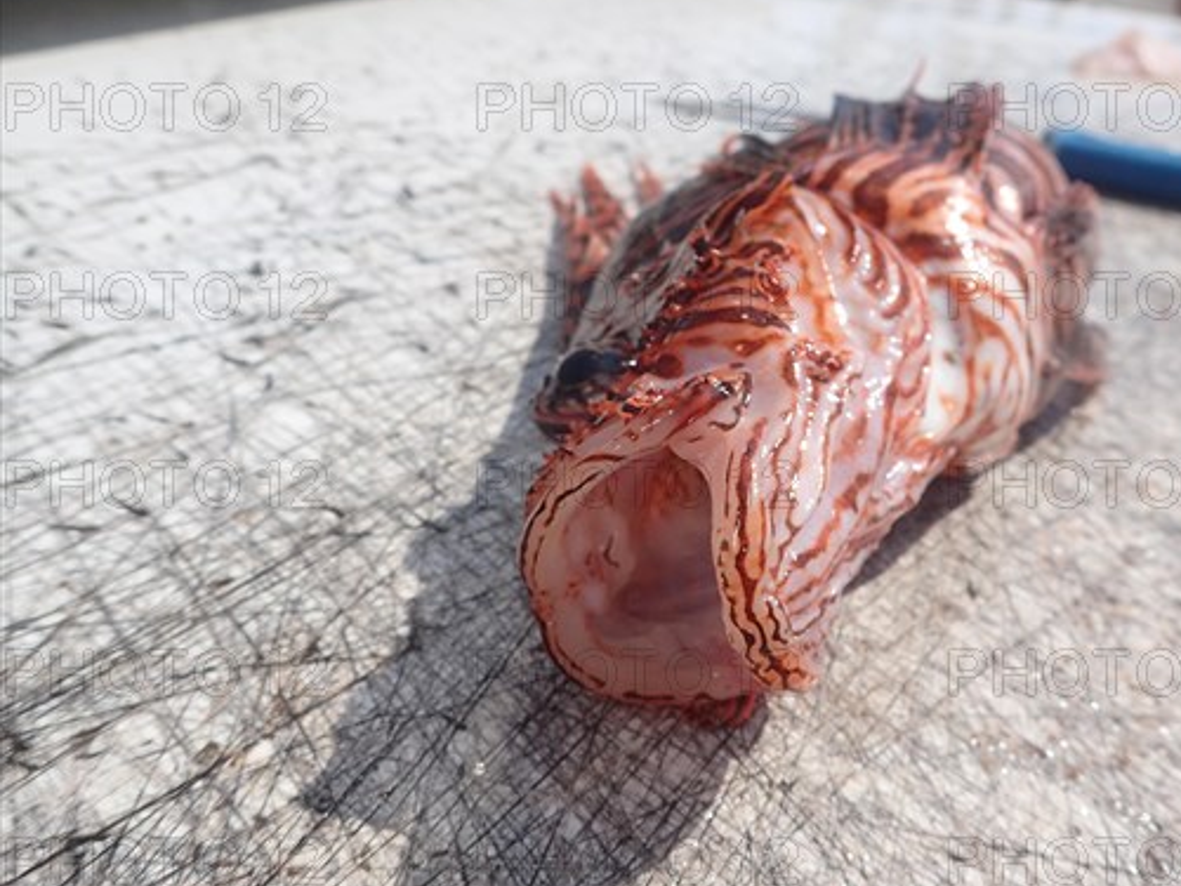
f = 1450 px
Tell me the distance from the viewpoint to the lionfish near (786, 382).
It's 31.2 centimeters away.

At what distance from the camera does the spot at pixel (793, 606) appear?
Roughly 30.2 centimeters.

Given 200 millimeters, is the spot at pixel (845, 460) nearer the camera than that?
no

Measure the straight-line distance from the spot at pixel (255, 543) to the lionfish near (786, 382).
My estimate is 14.8 centimeters.

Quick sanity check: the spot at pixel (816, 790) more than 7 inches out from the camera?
yes

